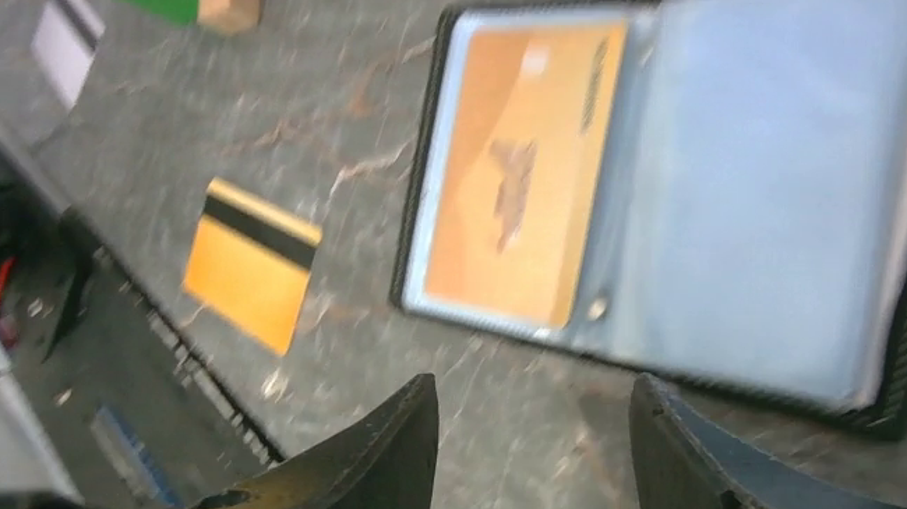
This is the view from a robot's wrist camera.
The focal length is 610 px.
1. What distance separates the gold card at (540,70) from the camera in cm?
17.8 cm.
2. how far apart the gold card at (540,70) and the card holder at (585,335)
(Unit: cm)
7.9 cm.
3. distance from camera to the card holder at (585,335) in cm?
17.5 cm.
